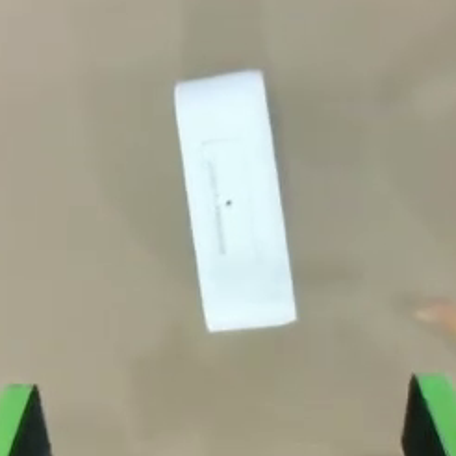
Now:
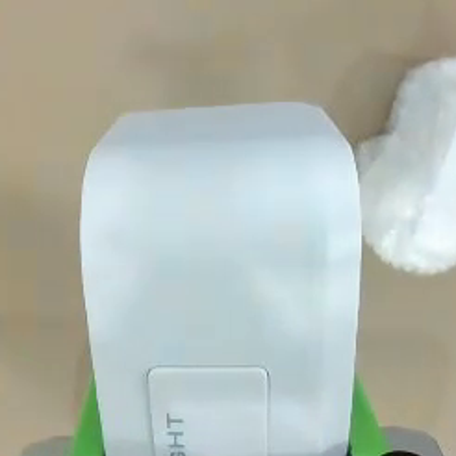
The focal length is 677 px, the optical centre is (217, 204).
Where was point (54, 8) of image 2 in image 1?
[99, 81]
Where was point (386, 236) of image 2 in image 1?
out of view
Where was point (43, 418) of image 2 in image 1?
out of view
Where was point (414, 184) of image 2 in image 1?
out of view
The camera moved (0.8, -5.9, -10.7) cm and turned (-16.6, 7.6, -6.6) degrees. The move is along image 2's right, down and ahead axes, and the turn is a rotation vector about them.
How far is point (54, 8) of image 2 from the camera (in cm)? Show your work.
In image 1: (99, 81)
Lens distortion: too large to triangulate
Estimated depth ≈ 47.0 cm
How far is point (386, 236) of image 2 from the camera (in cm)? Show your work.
In image 1: out of view, so can't triangulate
Estimated depth ≈ 46.8 cm
